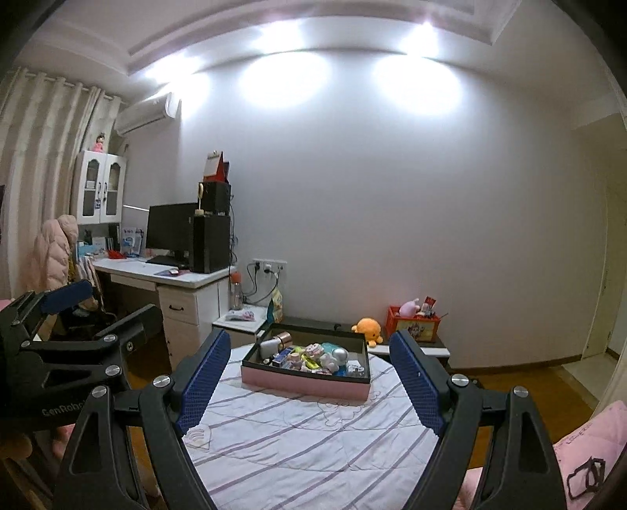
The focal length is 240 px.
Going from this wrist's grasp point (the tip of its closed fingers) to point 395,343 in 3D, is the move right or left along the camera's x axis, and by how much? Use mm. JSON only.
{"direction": "right", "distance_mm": 44}

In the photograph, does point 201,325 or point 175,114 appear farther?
point 175,114

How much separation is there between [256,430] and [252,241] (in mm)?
1455

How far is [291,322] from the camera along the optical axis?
160.8cm

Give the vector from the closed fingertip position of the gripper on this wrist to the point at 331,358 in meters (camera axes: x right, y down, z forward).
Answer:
(0.051, 0.168, 0.398)

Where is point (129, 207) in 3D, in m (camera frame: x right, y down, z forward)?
(-1.799, -0.615, 1.886)

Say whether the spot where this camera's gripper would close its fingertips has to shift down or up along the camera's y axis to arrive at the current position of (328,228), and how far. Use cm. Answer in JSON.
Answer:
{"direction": "up", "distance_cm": 30.0}

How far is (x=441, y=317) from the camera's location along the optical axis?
1533 mm

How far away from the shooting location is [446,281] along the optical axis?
149.6 centimetres

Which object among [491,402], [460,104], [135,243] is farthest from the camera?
[135,243]

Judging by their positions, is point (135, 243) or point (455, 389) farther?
point (135, 243)

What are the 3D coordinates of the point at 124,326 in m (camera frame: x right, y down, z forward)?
(-0.098, 0.031, 0.099)

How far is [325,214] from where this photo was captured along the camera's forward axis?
157.3 cm

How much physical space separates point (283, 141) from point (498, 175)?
163.5 cm

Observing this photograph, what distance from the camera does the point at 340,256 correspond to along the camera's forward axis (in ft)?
5.244

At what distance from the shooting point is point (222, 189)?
145.7 cm

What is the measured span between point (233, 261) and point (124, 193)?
153.7 cm

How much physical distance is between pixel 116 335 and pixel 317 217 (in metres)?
1.548

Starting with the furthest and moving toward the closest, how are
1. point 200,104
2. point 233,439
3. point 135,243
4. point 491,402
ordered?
point 135,243, point 200,104, point 233,439, point 491,402

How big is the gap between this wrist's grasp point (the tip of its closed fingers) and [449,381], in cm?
7.6

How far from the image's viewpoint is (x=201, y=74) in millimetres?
1557

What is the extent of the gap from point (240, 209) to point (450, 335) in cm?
182.2

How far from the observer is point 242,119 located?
1.563 meters

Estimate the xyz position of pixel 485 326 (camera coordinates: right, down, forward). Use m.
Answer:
(1.382, 0.447, 1.479)

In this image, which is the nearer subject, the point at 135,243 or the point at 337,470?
the point at 337,470

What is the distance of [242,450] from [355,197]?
4.926ft

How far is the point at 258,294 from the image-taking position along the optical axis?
5.656 ft
